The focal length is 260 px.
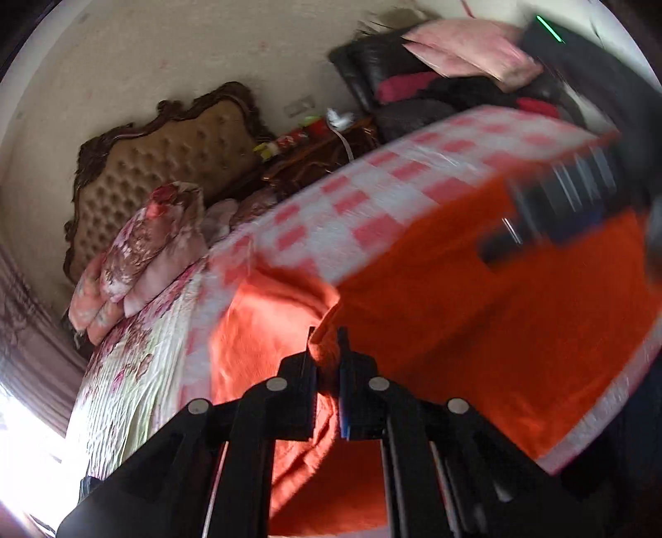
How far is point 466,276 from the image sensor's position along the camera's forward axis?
0.699 ft

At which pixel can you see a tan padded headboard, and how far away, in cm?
(174,166), 124.5 cm

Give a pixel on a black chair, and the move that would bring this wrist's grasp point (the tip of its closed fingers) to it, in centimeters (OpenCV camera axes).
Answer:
[373, 66], offset (21.3, -105.7, 81.3)

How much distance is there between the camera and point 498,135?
352 mm

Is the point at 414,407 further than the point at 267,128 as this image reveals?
No

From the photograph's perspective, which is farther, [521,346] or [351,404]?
[521,346]

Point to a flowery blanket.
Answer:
[121,381]

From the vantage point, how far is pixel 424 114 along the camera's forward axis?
2.205 ft

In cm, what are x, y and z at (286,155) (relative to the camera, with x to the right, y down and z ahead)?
(-21.7, -58.3, 116.3)

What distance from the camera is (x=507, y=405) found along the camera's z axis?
0.12 m

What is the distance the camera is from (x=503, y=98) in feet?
1.84

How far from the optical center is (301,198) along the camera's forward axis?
0.55 m

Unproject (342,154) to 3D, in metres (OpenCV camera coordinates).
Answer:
(0.055, -0.537, 1.070)

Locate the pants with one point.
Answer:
[265, 314]

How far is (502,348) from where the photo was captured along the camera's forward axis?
153mm

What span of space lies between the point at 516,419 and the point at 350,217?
33.4cm

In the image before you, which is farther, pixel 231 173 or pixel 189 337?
pixel 231 173

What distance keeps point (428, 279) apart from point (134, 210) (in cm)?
184.5

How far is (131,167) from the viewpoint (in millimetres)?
1157

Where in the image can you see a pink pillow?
(467, 50)

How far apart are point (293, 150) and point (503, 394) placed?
1.28 meters

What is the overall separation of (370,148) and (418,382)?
114.3cm
